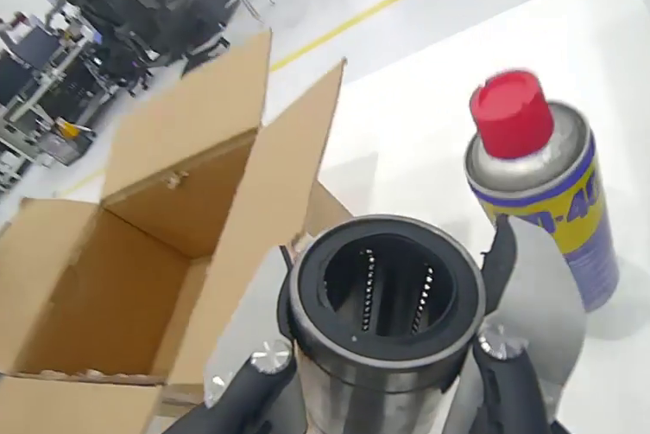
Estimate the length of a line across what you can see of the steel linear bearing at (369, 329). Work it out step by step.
Real size ≈ 7.0 cm
Opposite edges: (318, 431), (423, 223)
Apparent size = √((423 - 318)² + (431 - 223)²) = 233 px
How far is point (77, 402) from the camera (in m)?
0.318
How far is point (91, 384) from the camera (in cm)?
32.6
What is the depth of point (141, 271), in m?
0.574
